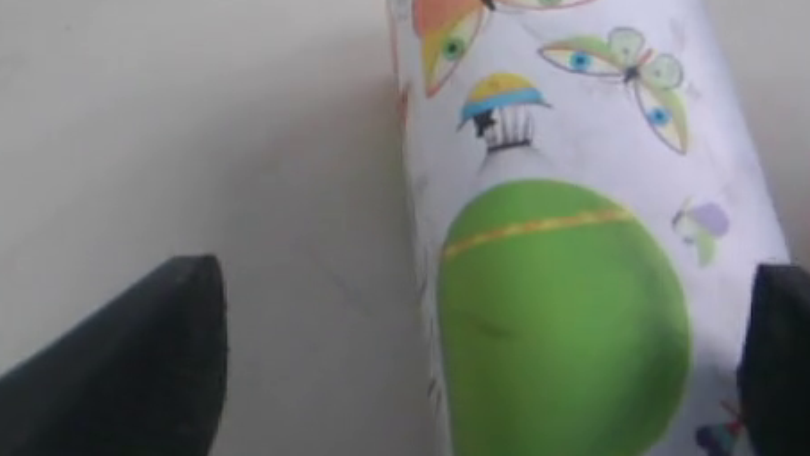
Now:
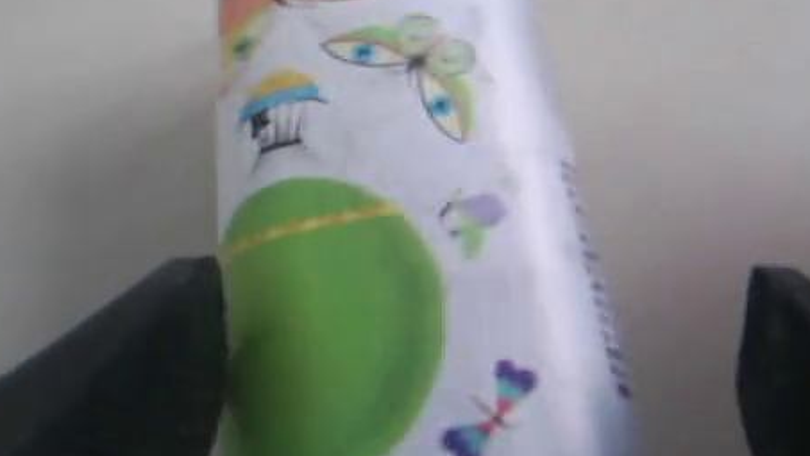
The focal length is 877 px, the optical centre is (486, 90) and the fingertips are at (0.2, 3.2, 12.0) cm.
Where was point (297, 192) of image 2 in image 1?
[532, 191]
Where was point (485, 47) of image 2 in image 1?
[689, 62]
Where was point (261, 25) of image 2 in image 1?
[470, 28]
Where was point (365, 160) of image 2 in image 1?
[595, 164]
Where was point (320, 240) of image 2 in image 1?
[560, 239]
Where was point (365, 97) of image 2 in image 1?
[587, 104]
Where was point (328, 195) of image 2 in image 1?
[563, 197]
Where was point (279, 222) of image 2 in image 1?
[518, 219]
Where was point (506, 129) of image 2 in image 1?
[719, 142]
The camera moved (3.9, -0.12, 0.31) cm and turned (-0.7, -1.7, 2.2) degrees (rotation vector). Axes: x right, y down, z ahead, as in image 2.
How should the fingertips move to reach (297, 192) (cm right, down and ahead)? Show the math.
In image 1: (532, 191)
Lens distortion: small
Without the rotation = (532, 191) rotated by (0.7, 1.7, -2.2) degrees = (562, 178)
Parallax in x = 562 - 297 = 265 px
Pixels from centre = 562 - 486 = 76 px
Depth = (focal length · move right - pixels from centre · move ahead) / parallax = (877 · 3.9 - 76 · 0.31) / 265 = (3420.3 - 23.56) / 265 = 3396.74 / 265 = 12.8 cm
Right of the camera = (x - centre x) · depth / focal length = (297 - 486) · 12.8 / 877 = -2.8 cm
Down from the camera = (y - centre y) · depth / focal length = (192 - 90) · 12.8 / 877 = 1.5 cm
Offset = (right, down, depth) - fingertips = (-2.8, 1.5, 12.8) - (0.2, 3.2, 12.0) = (-3.0, -1.7, 0.8) cm
Would closing now pinch that exact spot? maybe
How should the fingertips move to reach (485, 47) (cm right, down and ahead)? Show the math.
In image 1: (689, 62)
Lens distortion: small
Without the rotation = (689, 62) rotated by (0.7, 1.7, -2.2) degrees = (715, 43)
Parallax in x = 715 - 485 = 230 px
Pixels from centre = 715 - 486 = 229 px
Depth = (focal length · move right - pixels from centre · move ahead) / parallax = (877 · 3.9 - 229 · 0.31) / 230 = (3420.3 - 70.99) / 230 = 3349.31 / 230 = 14.6 cm
Right of the camera = (x - centre x) · depth / focal length = (485 - 486) · 14.6 / 877 = 0.0 cm
Down from the camera = (y - centre y) · depth / focal length = (47 - 90) · 14.6 / 877 = -0.7 cm
Offset = (right, down, depth) - fingertips = (0.0, -0.7, 14.6) - (0.2, 3.2, 12.0) = (-0.2, -3.9, 2.6) cm
Would closing now pinch that exact spot? no
